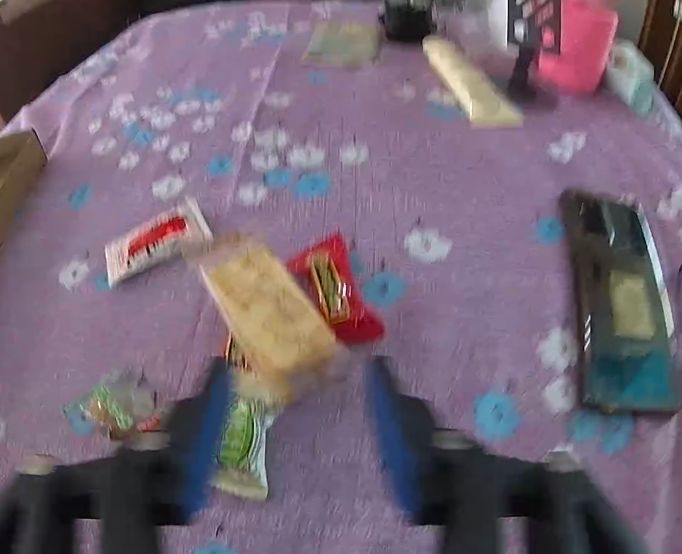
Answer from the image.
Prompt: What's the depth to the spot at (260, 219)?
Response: 24.1 cm

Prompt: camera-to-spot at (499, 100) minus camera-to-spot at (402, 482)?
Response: 22.8 cm

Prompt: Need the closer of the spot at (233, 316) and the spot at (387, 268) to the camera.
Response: the spot at (233, 316)

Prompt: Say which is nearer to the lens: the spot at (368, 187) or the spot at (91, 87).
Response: the spot at (368, 187)

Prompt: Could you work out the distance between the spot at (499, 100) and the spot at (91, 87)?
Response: 48.2 cm

